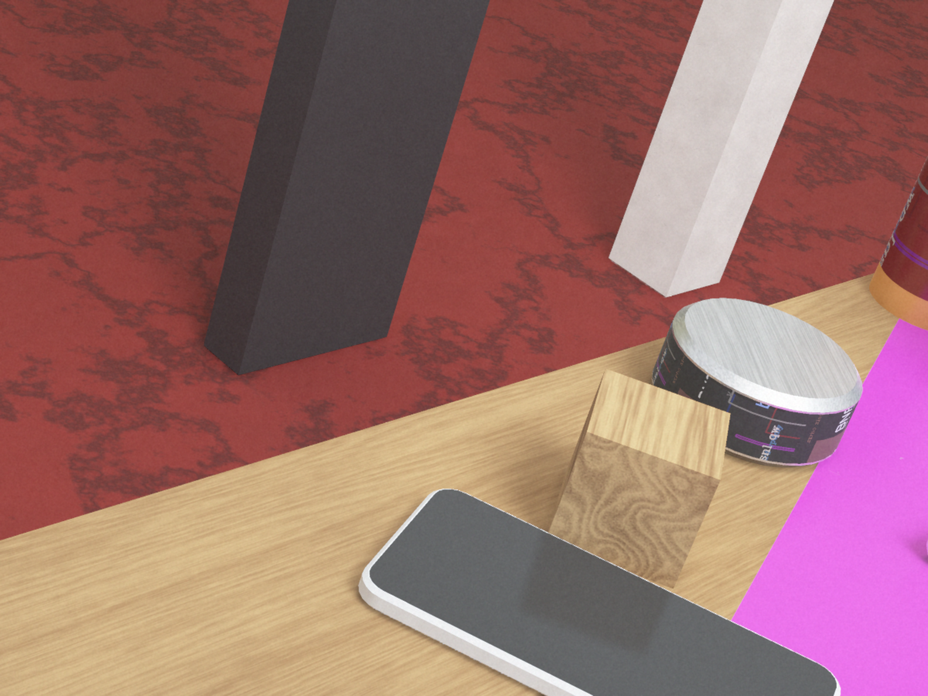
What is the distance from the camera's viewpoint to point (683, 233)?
8.011 feet

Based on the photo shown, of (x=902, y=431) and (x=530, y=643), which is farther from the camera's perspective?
(x=902, y=431)

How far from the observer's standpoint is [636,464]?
0.620 m

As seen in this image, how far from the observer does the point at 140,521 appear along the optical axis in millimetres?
586

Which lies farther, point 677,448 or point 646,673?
point 677,448

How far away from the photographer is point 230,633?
0.551 m

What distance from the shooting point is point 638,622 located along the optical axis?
0.602 meters

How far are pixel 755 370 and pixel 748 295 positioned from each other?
187.2 cm

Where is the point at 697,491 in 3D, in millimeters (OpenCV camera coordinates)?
(82, 50, 620)

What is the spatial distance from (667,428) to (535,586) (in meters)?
0.079

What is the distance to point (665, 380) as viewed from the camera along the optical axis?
745 mm

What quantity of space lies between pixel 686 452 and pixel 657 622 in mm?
62

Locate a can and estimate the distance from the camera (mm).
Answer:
(762, 379), 722 mm

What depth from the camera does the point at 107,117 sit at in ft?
8.121

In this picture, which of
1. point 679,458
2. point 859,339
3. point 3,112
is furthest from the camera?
point 3,112

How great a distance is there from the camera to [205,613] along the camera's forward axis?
0.556m

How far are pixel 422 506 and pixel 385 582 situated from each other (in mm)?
49

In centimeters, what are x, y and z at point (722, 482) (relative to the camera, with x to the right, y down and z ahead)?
(10.4, 5.4, 71.3)
